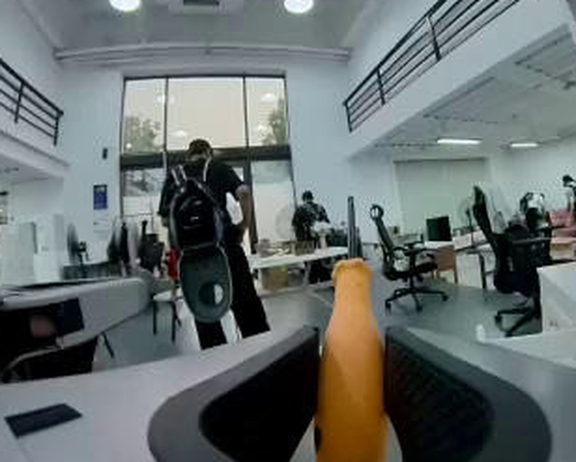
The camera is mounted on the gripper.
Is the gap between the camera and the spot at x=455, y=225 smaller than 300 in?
Yes
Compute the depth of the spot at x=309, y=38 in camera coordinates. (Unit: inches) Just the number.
217
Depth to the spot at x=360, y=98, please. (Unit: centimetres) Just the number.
527
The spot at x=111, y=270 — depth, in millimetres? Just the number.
4564
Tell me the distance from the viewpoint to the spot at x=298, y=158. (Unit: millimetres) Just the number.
5832
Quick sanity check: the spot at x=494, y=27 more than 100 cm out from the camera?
Yes
